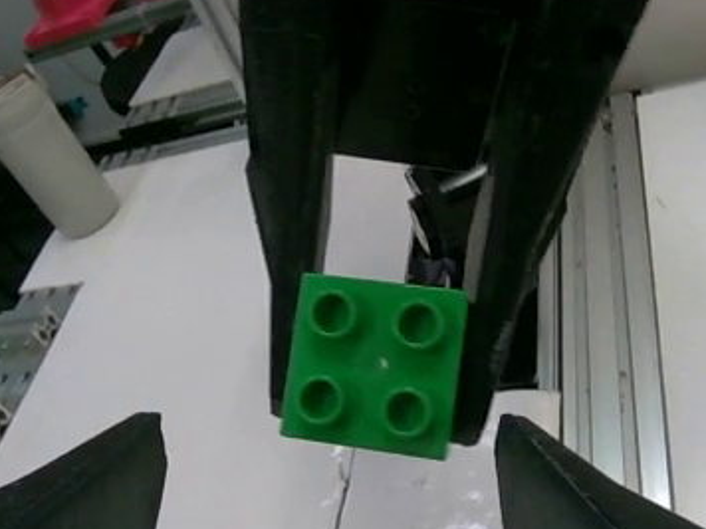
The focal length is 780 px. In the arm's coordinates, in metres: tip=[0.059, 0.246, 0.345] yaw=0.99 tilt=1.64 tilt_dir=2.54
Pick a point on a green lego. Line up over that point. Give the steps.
Green lego: pixel (373, 363)
Spot straight below the gripper: (328, 429)
Offset right in the image ≈ 0.012 m
Offset up in the image ≈ 0.009 m
Image right, in the arm's axes = (cos(yaw), sin(yaw)) = (cos(0.99), sin(0.99)) = (0.549, 0.836)
Image up, in the arm's axes = (-sin(yaw), cos(yaw)) = (-0.836, 0.549)
Move = offset right · image right + offset up · image up = 0.012 · (0.549, 0.836) + 0.009 · (-0.836, 0.549) = (-0.001, 0.015) m
New position = tip + move = (0.059, 0.246) + (-0.001, 0.015) = (0.058, 0.261) m
Distance to move = √((-0.001)² + 0.015²) = 0.015 m
Lined up to begin with (within 0.02 m)? 0.015 < 0.02, so yes
